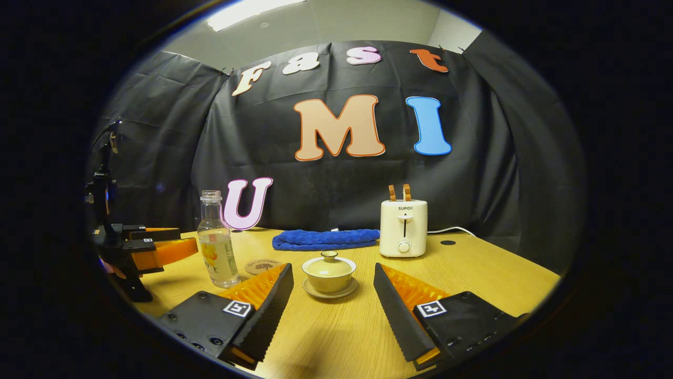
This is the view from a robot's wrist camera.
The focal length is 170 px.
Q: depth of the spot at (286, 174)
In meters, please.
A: I'd say 0.775 meters.
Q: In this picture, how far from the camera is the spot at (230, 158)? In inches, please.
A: It's roughly 33.6 inches from the lens.
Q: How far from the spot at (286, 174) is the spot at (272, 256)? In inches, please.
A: Just about 18.3 inches.
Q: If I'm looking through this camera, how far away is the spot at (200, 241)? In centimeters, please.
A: Around 21.1 centimeters.
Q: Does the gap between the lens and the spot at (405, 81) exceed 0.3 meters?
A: Yes.
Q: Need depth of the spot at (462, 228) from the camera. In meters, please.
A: It's about 0.539 meters away.
